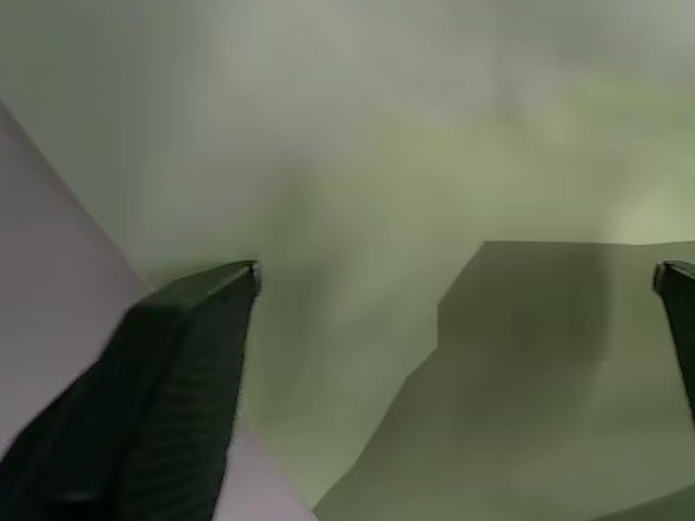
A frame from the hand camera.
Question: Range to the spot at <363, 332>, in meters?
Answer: The depth is 0.11 metres.

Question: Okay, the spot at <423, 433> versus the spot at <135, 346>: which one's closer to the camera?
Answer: The spot at <135, 346> is closest.

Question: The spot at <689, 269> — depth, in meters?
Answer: I'd say 0.10 metres.

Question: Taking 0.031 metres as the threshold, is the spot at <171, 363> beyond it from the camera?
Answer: yes

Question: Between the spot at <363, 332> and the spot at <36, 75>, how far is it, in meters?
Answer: Best guess: 0.06 metres.

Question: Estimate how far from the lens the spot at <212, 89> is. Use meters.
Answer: About 0.09 metres from the camera.

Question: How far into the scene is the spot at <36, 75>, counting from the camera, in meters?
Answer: Roughly 0.09 metres from the viewpoint.

